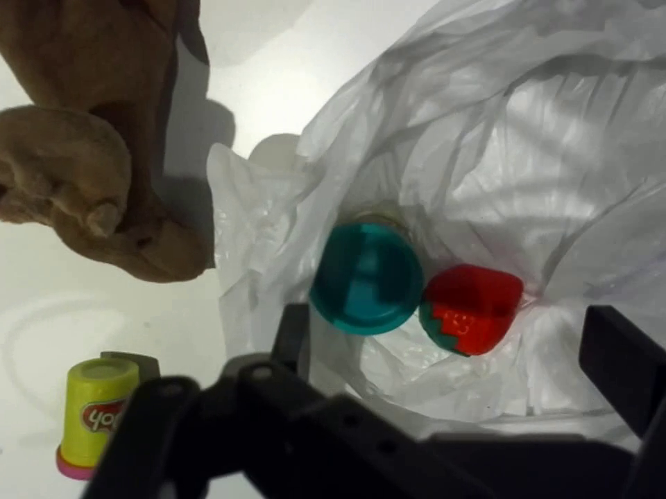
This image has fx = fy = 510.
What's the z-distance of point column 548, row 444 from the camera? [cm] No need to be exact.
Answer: The depth is 9 cm.
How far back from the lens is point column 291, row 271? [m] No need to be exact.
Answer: Roughly 0.20 m.
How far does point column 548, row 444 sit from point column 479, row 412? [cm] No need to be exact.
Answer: Close to 19 cm.
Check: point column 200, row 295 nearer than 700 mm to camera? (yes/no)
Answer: yes
